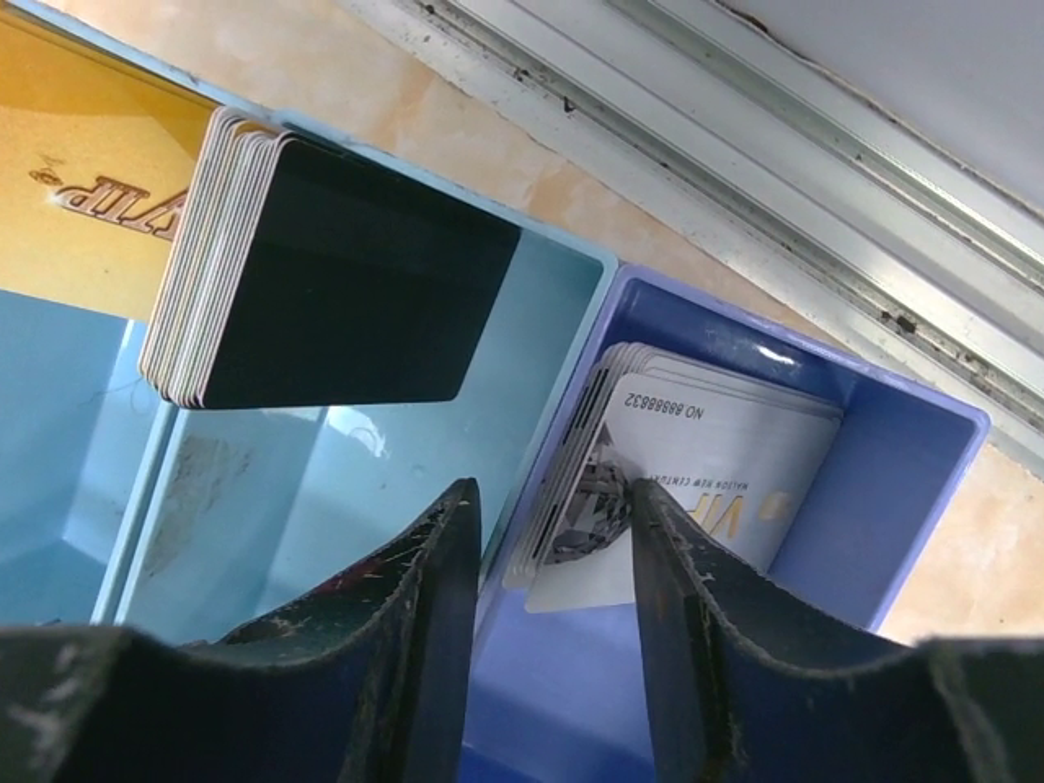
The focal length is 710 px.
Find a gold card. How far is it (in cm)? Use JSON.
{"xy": [64, 134], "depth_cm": 15.1}
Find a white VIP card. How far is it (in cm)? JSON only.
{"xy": [731, 449], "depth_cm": 16.1}
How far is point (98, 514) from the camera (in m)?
0.235
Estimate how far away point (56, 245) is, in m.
0.157
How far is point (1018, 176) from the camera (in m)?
0.228
